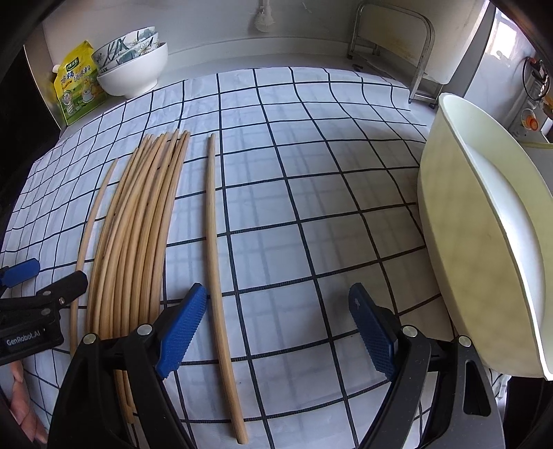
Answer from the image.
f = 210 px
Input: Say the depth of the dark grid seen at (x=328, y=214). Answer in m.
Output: About 0.145 metres.
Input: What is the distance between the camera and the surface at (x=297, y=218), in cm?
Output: About 14.3 centimetres.
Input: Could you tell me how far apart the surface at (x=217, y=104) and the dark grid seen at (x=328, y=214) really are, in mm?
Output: About 183 millimetres.
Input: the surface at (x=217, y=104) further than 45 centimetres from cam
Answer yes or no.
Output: No.
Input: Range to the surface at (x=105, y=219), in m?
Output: About 0.134 metres.
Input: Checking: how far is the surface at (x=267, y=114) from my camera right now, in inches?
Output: About 7.7 inches.
